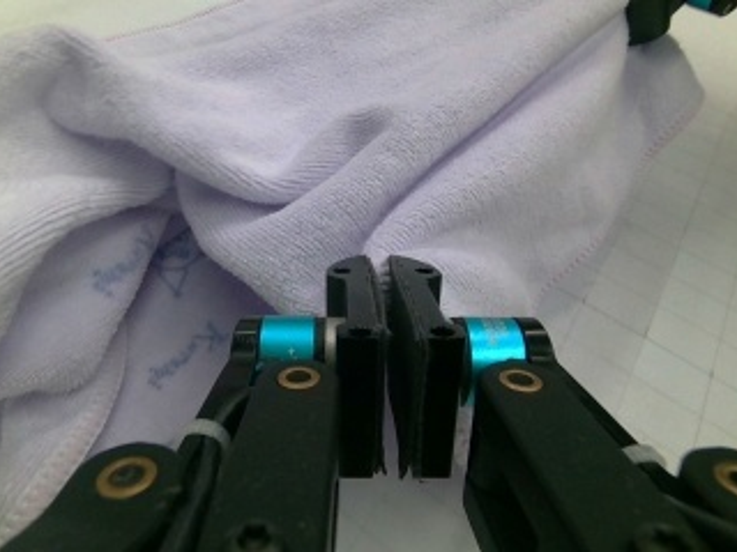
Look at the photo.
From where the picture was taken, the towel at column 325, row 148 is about 14.7 cm away.
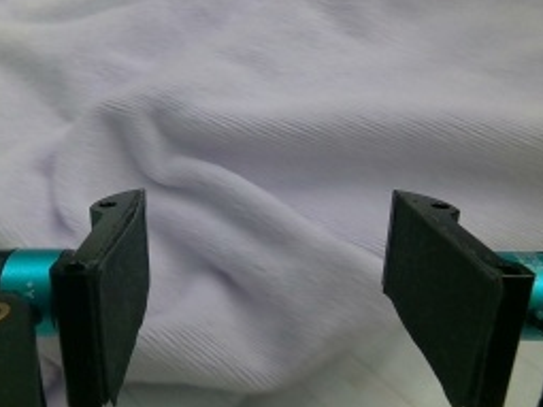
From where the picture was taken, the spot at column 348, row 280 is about 14.5 cm away.
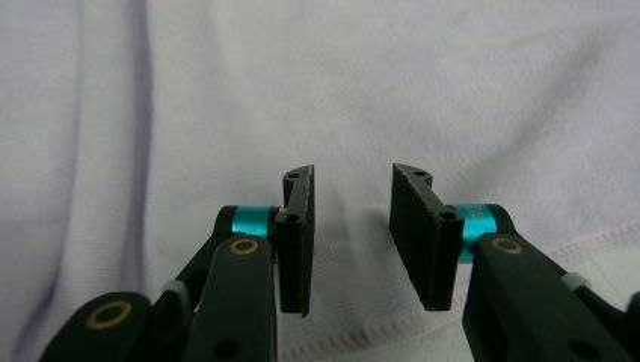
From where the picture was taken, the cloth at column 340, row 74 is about 18.0 cm away.
